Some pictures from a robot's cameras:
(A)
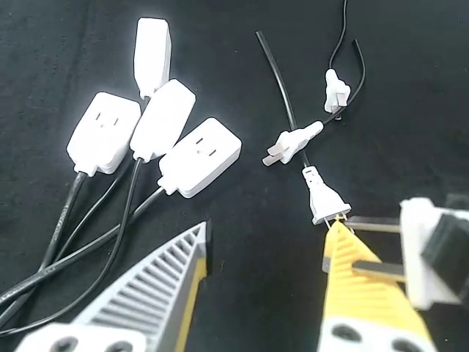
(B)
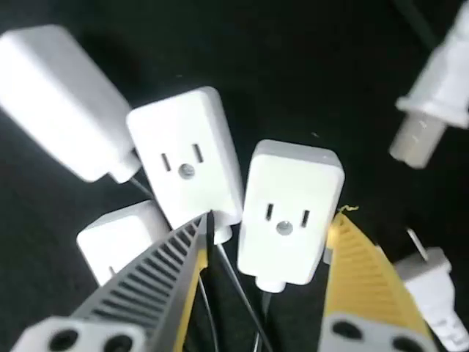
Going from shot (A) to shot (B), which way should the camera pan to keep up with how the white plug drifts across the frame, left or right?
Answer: right
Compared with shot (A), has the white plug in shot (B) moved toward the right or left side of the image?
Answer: right
